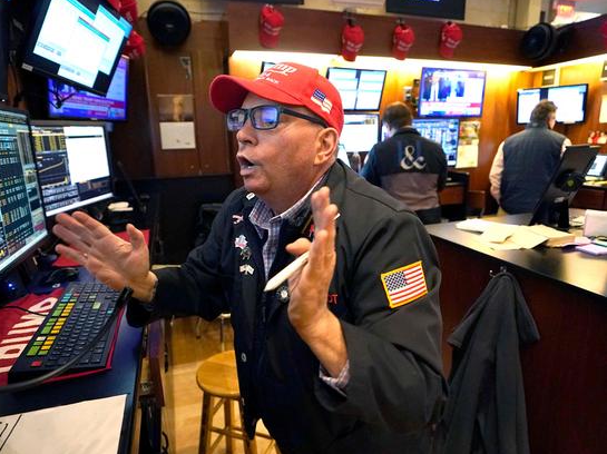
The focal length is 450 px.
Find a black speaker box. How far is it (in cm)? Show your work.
Pixel: (168, 22)
Endpoints: (156, 1), (180, 42)
Span in the image = sqrt((180 - 156)^2 + (42 - 1)^2) = 48 px
True span: about 28.0 cm
Distance from the camera = focal length * true span / span in the image = 450 * 28.0 / 48 = 262.5 cm
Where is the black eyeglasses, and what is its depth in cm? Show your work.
Pixel: (265, 117)
Endpoints: (227, 118), (322, 119)
Span in the image = sqrt((322 - 227)^2 + (119 - 118)^2) = 95 px
True span: about 18.1 cm
Distance from the camera = focal length * true span / span in the image = 450 * 18.1 / 95 = 85.7 cm
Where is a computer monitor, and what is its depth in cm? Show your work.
Pixel: (71, 164)
Endpoints: (62, 121), (80, 207)
Span in the image = sqrt((80 - 62)^2 + (207 - 121)^2) = 88 px
True span: about 31.6 cm
Distance from the camera = focal length * true span / span in the image = 450 * 31.6 / 88 = 161.6 cm
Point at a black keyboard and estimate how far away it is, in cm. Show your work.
Pixel: (70, 333)
Endpoints: (10, 382), (115, 290)
Span in the image = sqrt((115 - 10)^2 + (382 - 290)^2) = 140 px
True span: about 25.9 cm
Distance from the camera = focal length * true span / span in the image = 450 * 25.9 / 140 = 83.2 cm
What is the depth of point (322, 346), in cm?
63.9
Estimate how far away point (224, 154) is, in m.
2.976
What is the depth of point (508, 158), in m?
2.953
